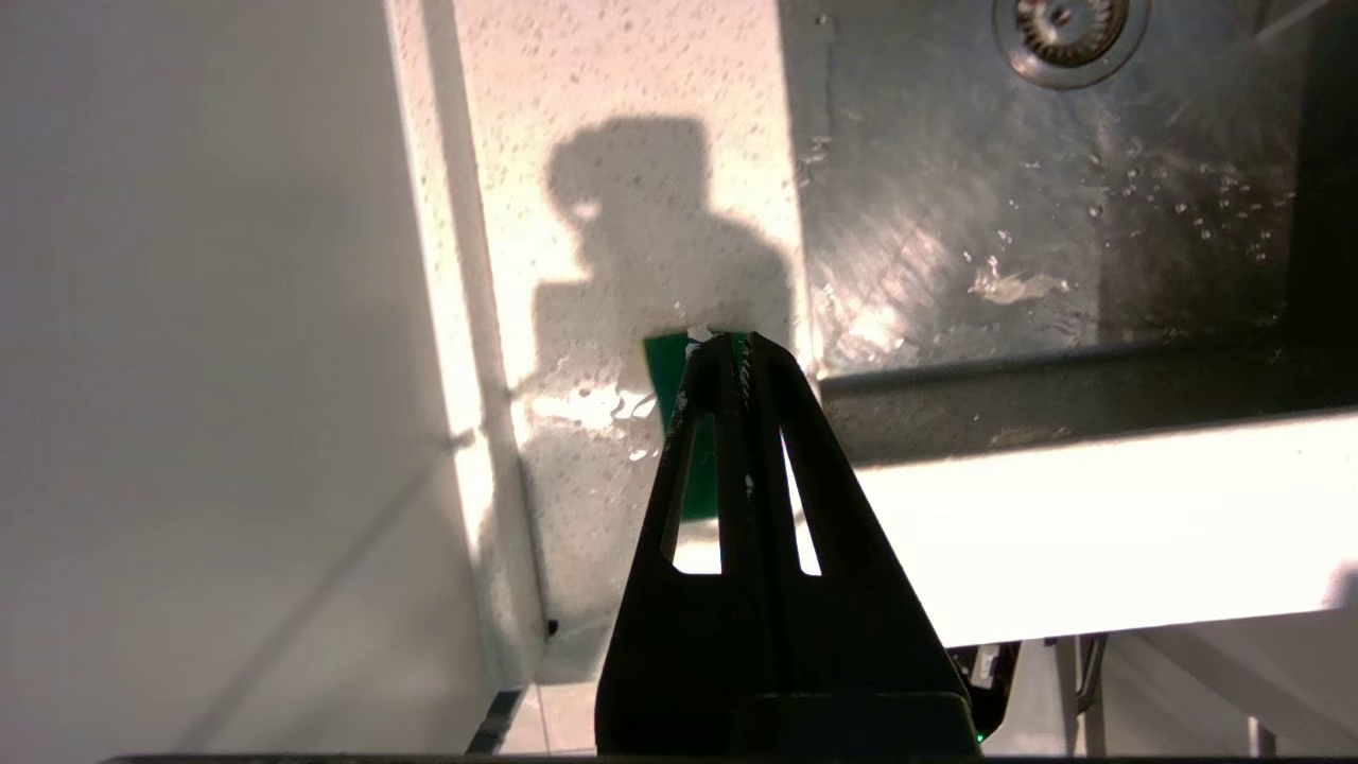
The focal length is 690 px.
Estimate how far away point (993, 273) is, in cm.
55.1
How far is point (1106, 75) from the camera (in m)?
0.539
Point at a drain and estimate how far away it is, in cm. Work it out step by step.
Pixel: (1067, 38)
Edges: (999, 44), (1137, 44)
Span in pixels = 1137 - 999 = 138 px
Actual span ~ 10.9 cm
Depth = focal length * actual span / span in pixels = 690 * 10.9 / 138 = 54.5 cm
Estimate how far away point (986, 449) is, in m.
0.349
